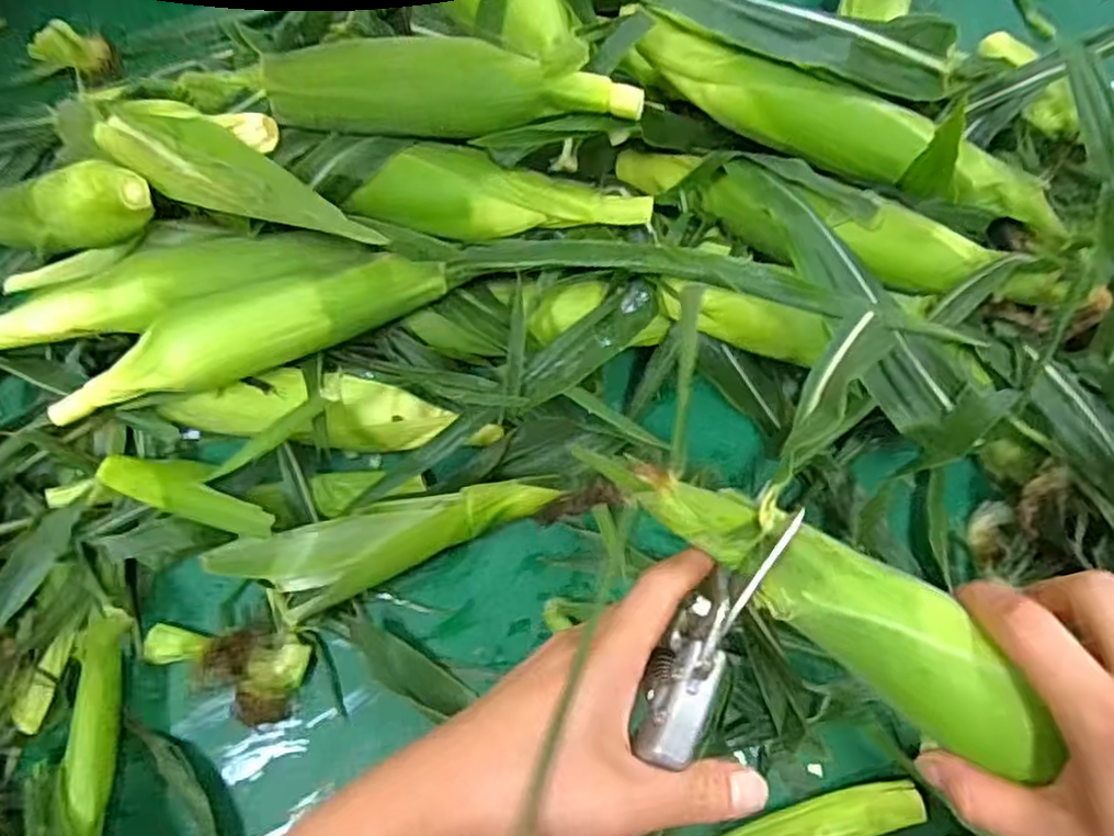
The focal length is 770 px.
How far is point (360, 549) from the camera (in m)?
0.51
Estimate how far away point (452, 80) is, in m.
0.47
